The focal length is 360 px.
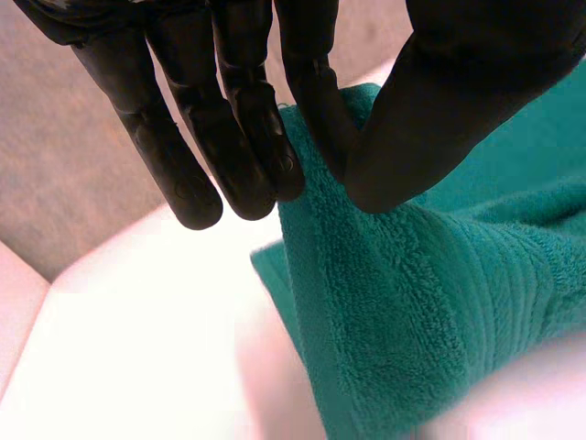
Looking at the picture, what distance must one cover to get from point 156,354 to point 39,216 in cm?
43.5

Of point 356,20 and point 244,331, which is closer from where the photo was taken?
point 244,331

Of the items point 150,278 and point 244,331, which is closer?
point 244,331

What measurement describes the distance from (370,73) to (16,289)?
743 millimetres

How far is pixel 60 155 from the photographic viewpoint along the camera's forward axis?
59.7cm

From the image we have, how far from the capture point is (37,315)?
553 millimetres

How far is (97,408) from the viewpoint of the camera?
32.4 cm

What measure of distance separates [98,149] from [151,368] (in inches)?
17.14

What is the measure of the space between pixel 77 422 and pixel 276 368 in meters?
0.203

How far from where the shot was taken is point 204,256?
18.17 inches

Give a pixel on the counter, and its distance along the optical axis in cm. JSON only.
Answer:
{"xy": [137, 349], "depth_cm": 36.5}

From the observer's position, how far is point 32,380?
414 mm

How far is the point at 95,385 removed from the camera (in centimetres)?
35.1

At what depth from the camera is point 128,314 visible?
43.0 cm

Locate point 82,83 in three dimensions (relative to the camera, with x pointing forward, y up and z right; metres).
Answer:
(0.572, 0.224, -0.339)

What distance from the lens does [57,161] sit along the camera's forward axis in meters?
0.599

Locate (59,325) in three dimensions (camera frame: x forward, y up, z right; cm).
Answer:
(49.3, -14.2, -32.5)

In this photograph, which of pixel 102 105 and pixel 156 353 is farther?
pixel 102 105
